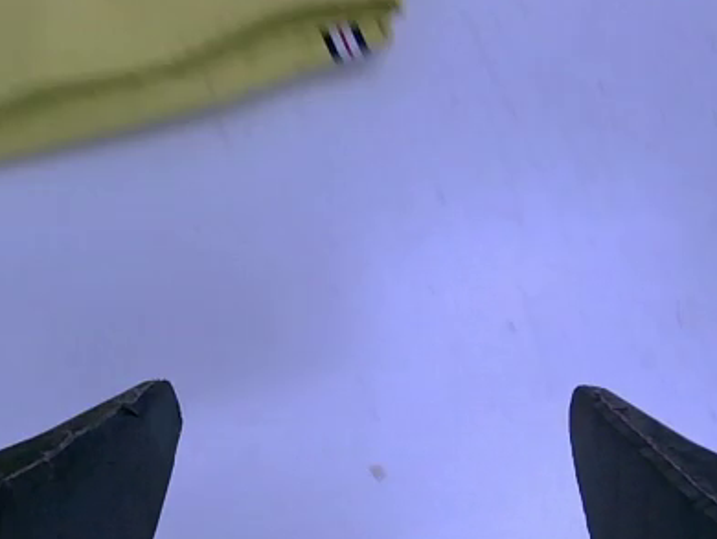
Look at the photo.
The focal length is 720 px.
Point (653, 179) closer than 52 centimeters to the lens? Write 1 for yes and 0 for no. 1
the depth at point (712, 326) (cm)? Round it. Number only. 39
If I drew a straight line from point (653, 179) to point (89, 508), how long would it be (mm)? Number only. 370
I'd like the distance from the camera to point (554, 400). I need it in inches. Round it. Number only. 15
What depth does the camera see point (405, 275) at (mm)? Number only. 395
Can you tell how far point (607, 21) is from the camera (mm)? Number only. 420
